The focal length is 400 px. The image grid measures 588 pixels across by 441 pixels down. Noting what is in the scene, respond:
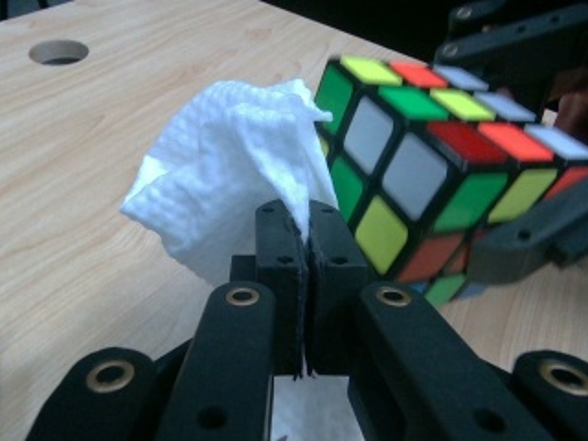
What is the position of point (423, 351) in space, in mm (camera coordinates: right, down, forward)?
(19, 19, 60)

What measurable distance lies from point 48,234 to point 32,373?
0.079 m

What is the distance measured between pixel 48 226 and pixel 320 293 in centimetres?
19.5

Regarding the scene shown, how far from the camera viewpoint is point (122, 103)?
0.300 meters

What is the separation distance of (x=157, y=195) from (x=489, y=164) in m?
0.085

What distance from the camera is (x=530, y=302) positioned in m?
0.237

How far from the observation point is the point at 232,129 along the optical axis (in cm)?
9.8

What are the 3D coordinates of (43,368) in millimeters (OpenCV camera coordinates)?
(-109, 64, 162)

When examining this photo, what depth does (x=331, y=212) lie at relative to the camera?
10.0 cm

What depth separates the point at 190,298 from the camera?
19.8 cm

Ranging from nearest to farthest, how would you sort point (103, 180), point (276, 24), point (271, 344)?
point (271, 344) < point (103, 180) < point (276, 24)

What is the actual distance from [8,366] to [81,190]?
0.111 metres

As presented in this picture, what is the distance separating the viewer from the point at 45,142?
0.841ft

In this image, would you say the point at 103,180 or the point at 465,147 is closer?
the point at 465,147

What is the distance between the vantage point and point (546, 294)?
0.243 m

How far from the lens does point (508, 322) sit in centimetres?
22.4

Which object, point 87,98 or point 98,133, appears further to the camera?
point 87,98
